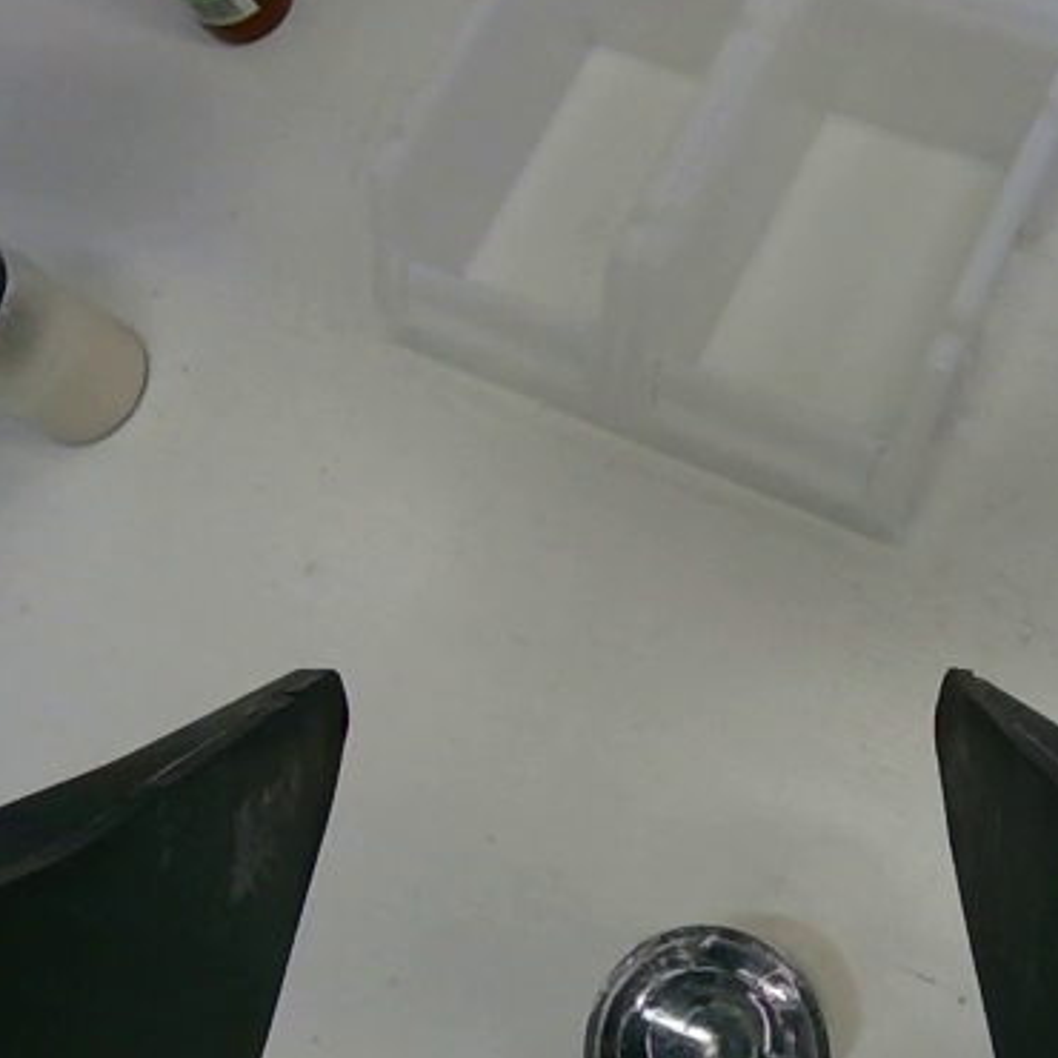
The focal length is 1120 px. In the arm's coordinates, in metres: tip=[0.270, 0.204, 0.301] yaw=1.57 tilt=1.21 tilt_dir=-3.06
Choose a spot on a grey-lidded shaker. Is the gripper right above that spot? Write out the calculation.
Grey-lidded shaker: pixel (710, 1053)
Where the gripper would land: (829, 853)
Offset right in the picture: about -0.018 m
Offset up in the picture: about -0.057 m
Picture right, in the arm's axes = (cos(yaw), sin(yaw)) = (cos(1.57), sin(1.57)) = (0.001, 1.000)
Picture up, in the arm's axes = (-sin(yaw), cos(yaw)) = (-1.000, 0.001)
Move = offset right * picture right + offset up * picture up = -0.018 * (0.001, 1.000) + (-0.057) * (-1.000, 0.001) = (0.057, -0.018) m
Goal = tip + move = (0.270, 0.204) + (0.057, -0.018) = (0.327, 0.186) m
Distance to move = sqrt(0.057^2 + (-0.018)^2) = 0.060 m
Lined up (within 0.02 m)? 0.060 >= 0.02, so no
